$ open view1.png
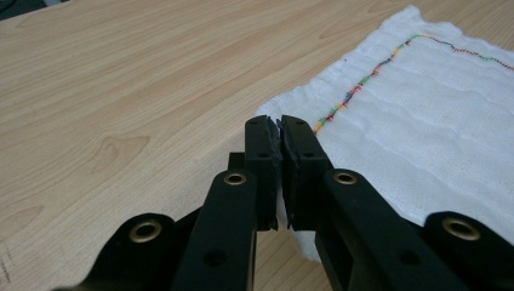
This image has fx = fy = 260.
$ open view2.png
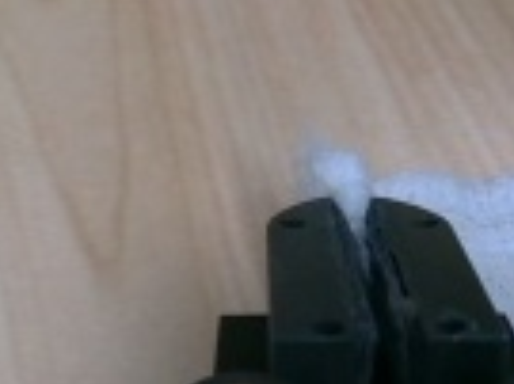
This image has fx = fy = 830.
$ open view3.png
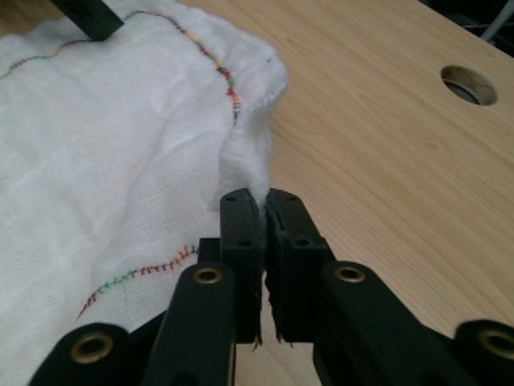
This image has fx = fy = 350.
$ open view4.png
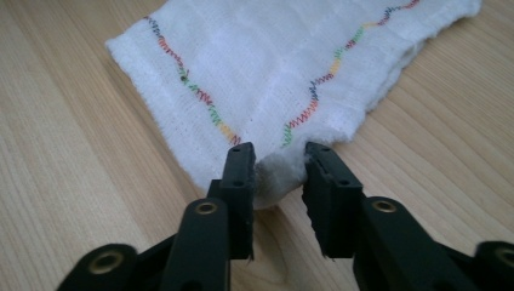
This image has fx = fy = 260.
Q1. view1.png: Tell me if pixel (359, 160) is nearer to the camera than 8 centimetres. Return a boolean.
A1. false

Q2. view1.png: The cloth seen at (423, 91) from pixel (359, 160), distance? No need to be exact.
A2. 9 centimetres

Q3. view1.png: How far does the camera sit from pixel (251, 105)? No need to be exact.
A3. 19 centimetres

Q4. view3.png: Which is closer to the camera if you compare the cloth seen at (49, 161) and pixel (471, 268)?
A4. the cloth seen at (49, 161)

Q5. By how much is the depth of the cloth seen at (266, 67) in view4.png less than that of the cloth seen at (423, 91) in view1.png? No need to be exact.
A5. 7 centimetres

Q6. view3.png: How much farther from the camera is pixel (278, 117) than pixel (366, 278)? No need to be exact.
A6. 16 centimetres

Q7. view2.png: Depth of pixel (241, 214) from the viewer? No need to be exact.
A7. 12 centimetres

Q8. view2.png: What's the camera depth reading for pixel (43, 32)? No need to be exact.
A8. 13 centimetres

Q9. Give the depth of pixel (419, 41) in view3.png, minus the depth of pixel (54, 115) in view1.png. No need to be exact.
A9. 16 centimetres

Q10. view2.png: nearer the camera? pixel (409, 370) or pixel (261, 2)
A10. pixel (409, 370)

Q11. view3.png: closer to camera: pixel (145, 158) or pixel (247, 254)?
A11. pixel (247, 254)

